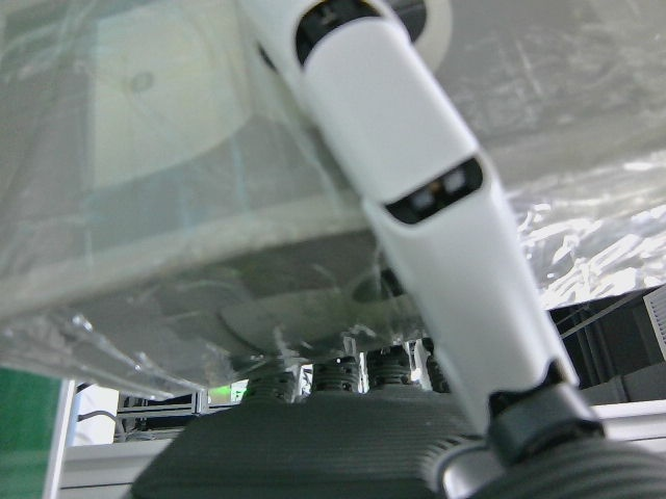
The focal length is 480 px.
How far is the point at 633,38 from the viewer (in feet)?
0.303

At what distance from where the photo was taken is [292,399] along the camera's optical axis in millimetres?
129

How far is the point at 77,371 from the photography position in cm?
12.6

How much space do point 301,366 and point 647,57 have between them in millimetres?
110

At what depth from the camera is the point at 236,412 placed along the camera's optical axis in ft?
0.301

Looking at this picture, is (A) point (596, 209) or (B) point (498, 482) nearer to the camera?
(B) point (498, 482)

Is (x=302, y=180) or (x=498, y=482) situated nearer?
(x=498, y=482)

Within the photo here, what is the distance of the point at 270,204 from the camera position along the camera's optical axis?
0.089 m

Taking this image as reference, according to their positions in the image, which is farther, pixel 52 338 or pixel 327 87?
pixel 52 338

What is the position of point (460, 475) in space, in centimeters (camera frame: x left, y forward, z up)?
(-1.9, 7.3, -3.4)

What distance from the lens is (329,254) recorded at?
9.0 centimetres

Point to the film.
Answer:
(207, 156)

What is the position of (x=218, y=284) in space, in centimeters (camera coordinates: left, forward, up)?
(2.3, 9.7, -0.6)

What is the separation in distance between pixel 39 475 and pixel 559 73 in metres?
0.283

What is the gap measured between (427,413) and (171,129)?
3.10 inches

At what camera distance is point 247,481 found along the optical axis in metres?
0.076

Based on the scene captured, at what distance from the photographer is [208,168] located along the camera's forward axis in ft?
0.320

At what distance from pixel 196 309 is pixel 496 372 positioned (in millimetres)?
63
